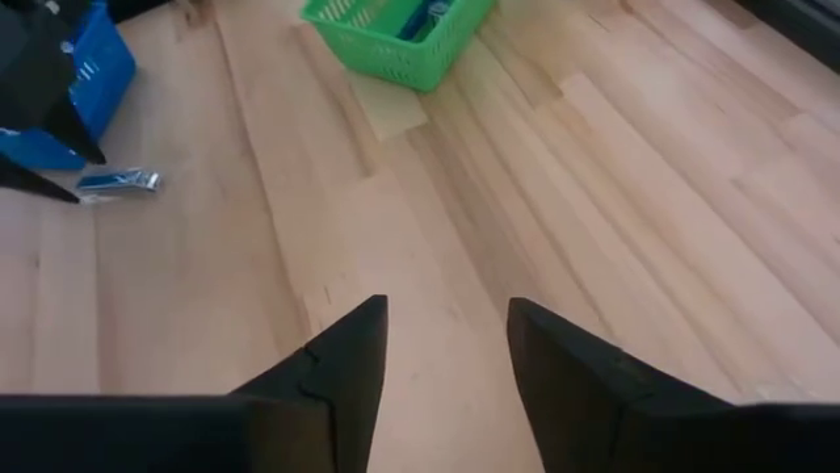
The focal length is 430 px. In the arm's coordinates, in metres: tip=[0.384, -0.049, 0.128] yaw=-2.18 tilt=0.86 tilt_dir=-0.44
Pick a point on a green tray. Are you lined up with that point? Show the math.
Green tray: pixel (372, 45)
Where the gripper would land, going straight down: (484, 392)
Offset right in the picture: about -0.060 m
Offset up in the picture: about 0.228 m
Picture right, in the arm's axes = (cos(yaw), sin(yaw)) = (cos(-2.18), sin(-2.18)) = (-0.572, -0.820)
Picture up, in the arm's axes = (-sin(yaw), cos(yaw)) = (0.820, -0.572)
Move = offset right * picture right + offset up * picture up = -0.060 * (-0.572, -0.820) + 0.228 * (0.820, -0.572) = (0.221, -0.081) m
New position = tip + move = (0.384, -0.049) + (0.221, -0.081) = (0.605, -0.130) m
Distance to move = sqrt(0.221^2 + (-0.081)^2) = 0.235 m
Lined up (within 0.02 m)? 0.235 >= 0.02, so no
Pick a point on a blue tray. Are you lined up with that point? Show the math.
Blue tray: pixel (106, 67)
Where the gripper would land, going straight down: (484, 392)
Offset right in the picture: about -0.306 m
Offset up in the picture: about 0.271 m
Picture right, in the arm's axes = (cos(yaw), sin(yaw)) = (cos(-2.18), sin(-2.18)) = (-0.572, -0.820)
Picture up, in the arm's axes = (-sin(yaw), cos(yaw)) = (0.820, -0.572)
Move = offset right * picture right + offset up * picture up = -0.306 * (-0.572, -0.820) + 0.271 * (0.820, -0.572) = (0.397, 0.096) m
New position = tip + move = (0.384, -0.049) + (0.397, 0.096) = (0.781, 0.047) m
Distance to move = sqrt(0.397^2 + 0.096^2) = 0.408 m
Lined up (within 0.02 m)? 0.408 >= 0.02, so no
